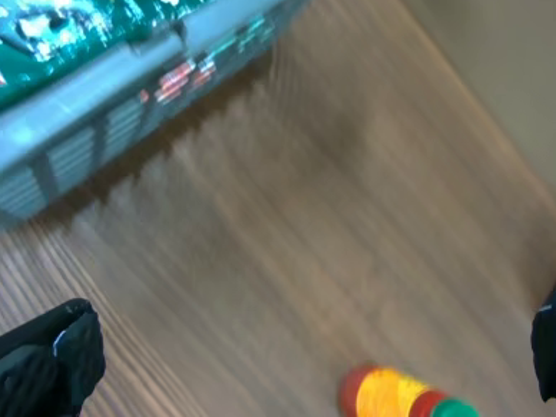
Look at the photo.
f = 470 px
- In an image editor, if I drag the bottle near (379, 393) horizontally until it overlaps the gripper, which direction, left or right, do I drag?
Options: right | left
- left
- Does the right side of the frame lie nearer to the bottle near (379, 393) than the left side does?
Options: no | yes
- yes
